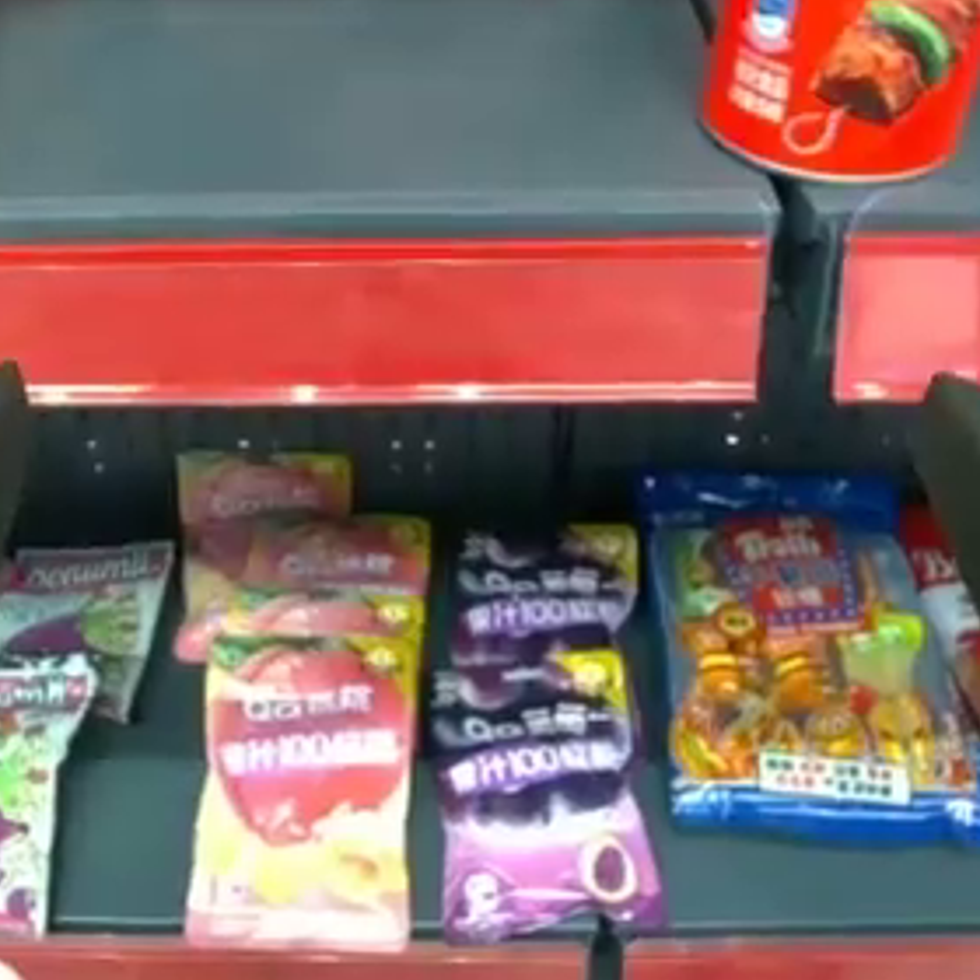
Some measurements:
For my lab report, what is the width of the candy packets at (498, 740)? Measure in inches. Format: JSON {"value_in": 4.4}
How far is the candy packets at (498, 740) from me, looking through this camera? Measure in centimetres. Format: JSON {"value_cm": 62.2}
